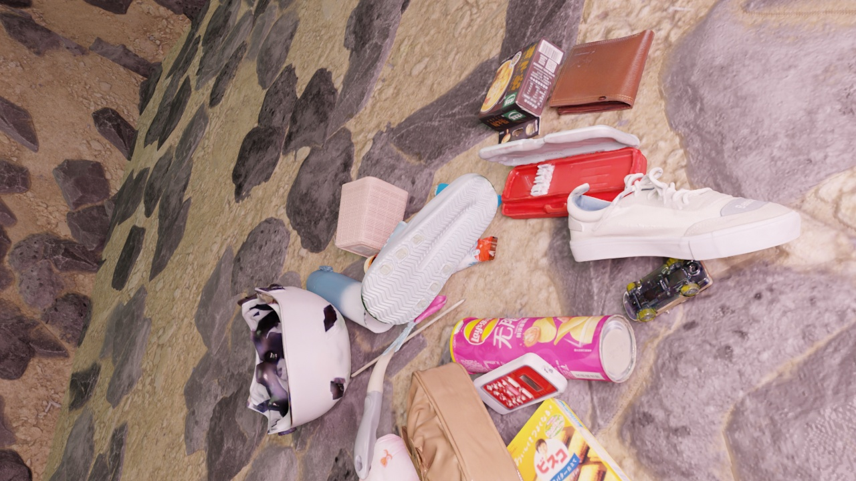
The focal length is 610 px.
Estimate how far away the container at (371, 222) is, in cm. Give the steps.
Edge pixels: (378, 178), (359, 255)
Real span across the line of sight ~ 13.3 cm
Span in the image = sqrt((378 - 359)**2 + (255 - 178)**2) = 79 px
Distance from the camera = focal length * real span / span in the image = 610 * 13.3 / 79 = 102.7 cm
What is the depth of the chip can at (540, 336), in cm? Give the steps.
Edge pixels: (449, 348), (635, 348)
Real span across the line of sight ~ 21.2 cm
Span in the image = 635 - 449 = 186 px
Distance from the camera = focal length * real span / span in the image = 610 * 21.2 / 186 = 69.5 cm
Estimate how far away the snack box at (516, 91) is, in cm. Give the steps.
Edge pixels: (542, 39), (502, 131)
Real span across the line of sight ~ 14.2 cm
Span in the image = sqrt((542 - 502)**2 + (131 - 39)**2) = 100 px
Distance from the camera = focal length * real span / span in the image = 610 * 14.2 / 100 = 86.6 cm
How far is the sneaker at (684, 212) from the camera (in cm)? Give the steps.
Edge pixels: (568, 218), (800, 215)
Real span across the line of sight ~ 23.1 cm
Span in the image = sqrt((800 - 568)**2 + (218 - 215)**2) = 232 px
Distance from the camera = focal length * real span / span in the image = 610 * 23.1 / 232 = 60.7 cm
